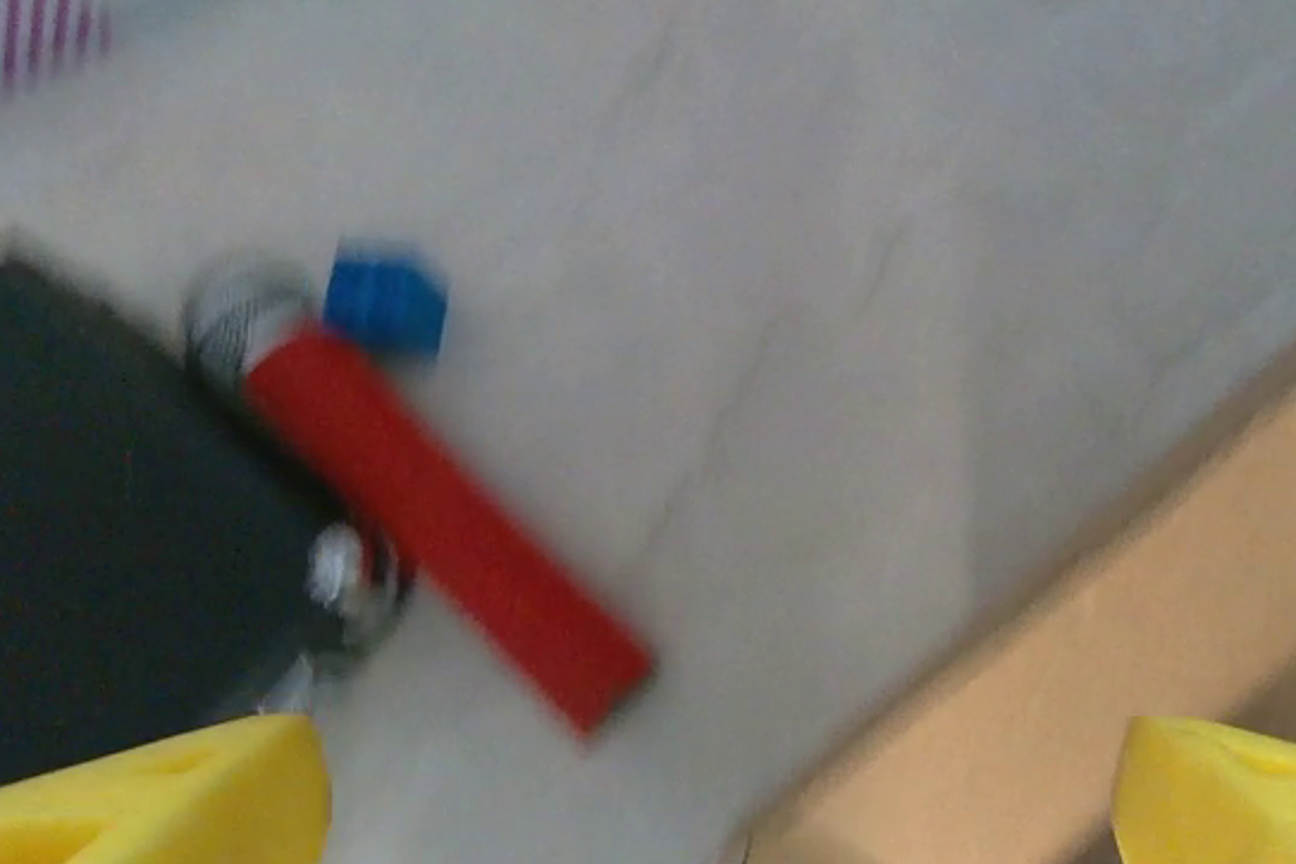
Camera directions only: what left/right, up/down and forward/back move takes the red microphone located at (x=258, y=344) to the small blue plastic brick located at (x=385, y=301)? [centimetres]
right by 4.5 cm; up by 1.6 cm; forward by 0.6 cm
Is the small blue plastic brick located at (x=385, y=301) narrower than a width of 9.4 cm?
yep
